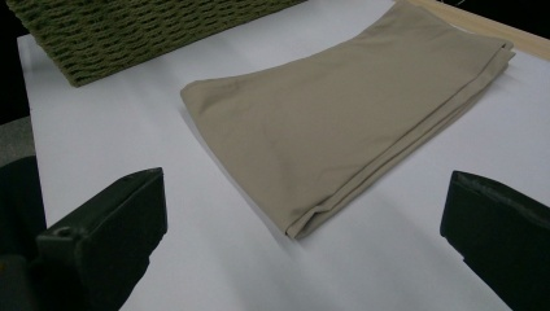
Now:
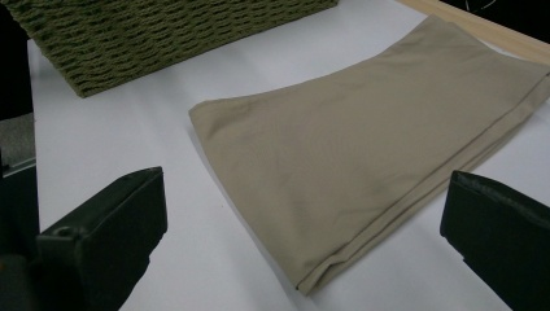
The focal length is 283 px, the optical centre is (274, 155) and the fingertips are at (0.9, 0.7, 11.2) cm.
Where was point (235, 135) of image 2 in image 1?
[225, 110]
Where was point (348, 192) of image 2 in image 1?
[330, 153]
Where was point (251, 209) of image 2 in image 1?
[241, 172]
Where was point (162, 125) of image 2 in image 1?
[155, 107]
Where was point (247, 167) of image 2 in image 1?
[237, 137]
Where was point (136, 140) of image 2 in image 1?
[131, 122]
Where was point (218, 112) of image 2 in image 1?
[208, 90]
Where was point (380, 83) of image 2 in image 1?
[357, 61]
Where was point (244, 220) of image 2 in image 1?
[235, 183]
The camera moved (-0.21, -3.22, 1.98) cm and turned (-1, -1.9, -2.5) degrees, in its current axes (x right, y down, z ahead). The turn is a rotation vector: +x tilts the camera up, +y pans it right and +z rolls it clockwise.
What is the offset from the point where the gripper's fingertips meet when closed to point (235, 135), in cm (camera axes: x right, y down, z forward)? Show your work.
Same point in image 1: (225, 110)
Lens distortion: small
Corrected for the turn = (225, 110) rotated by (1, 1.9, 2.5) degrees = (237, 103)
Shift in y = 103 - 135 = -32 px
Pixels from centre = 103 - 155 = -52 px
Depth = (focal length * move down - pixels from centre * move ahead) / shift = (283 * (-3.22) - (-52) * 1.98) / (-32) = (-911.26 - (-102.96)) / (-32) = -808.3 / (-32) = 25.3 cm
Right of the camera = (x - centre x) * depth / focal length = (235 - 274) * 25.3 / 283 = -3.5 cm
Down from the camera = (y - centre y) * depth / focal length = (135 - 155) * 25.3 / 283 = -1.8 cm
Offset = (right, down, depth) - fingertips = (-3.5, -1.8, 25.3) - (0.9, 0.7, 11.2) = (-4.4, -2.5, 14.1) cm
Between the fingers? no
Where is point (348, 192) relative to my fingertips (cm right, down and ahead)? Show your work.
Same point in image 1: (330, 153)
Lens distortion: small
Corrected for the turn = (330, 153) rotated by (1, 1.9, 2.5) degrees = (340, 151)
Shift in y = 151 - 192 = -41 px
Pixels from centre = 151 - 155 = -4 px
Depth = (focal length * move down - pixels from centre * move ahead) / shift = (283 * (-3.22) - (-4) * 1.98) / (-41) = (-911.26 - (-7.92)) / (-41) = -903.34 / (-41) = 22.0 cm
Right of the camera = (x - centre x) * depth / focal length = (348 - 274) * 22.0 / 283 = 5.8 cm
Down from the camera = (y - centre y) * depth / focal length = (192 - 155) * 22.0 / 283 = 2.9 cm
Offset = (right, down, depth) - fingertips = (5.8, 2.9, 22.0) - (0.9, 0.7, 11.2) = (4.9, 2.2, 10.8) cm
Between the fingers? no
